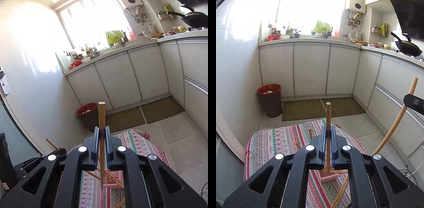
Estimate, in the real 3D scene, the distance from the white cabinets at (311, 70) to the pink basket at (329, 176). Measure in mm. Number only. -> 1038
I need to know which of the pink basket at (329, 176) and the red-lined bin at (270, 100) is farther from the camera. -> red-lined bin
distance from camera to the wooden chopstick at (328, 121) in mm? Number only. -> 120
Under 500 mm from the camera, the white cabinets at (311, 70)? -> no
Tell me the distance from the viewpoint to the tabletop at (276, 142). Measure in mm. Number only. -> 455
